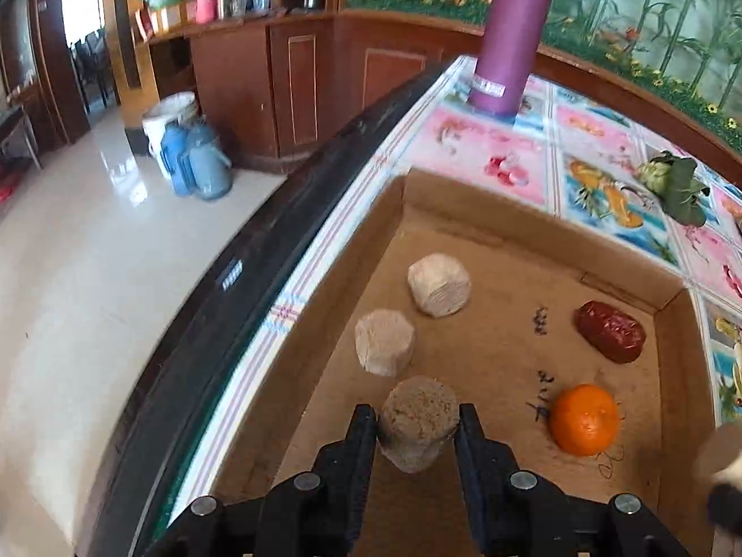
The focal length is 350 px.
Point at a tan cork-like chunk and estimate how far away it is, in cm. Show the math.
Position in the image: (418, 430)
Endpoints: (383, 403), (446, 442)
Size in the image = √((446 − 383)² + (442 − 403)²) = 74 px
Actual size ≈ 2.4 cm
Distance from the camera = focal length × actual size / size in the image = 350 × 2.4 / 74 = 11.4 cm
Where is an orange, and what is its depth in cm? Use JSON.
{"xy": [584, 419], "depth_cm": 13.2}
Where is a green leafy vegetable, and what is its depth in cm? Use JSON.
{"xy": [674, 185], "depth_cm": 27.8}
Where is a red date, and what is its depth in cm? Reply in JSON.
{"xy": [609, 331], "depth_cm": 17.0}
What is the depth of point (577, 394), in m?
0.14
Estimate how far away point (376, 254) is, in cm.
19.0
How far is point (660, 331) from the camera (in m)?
0.19
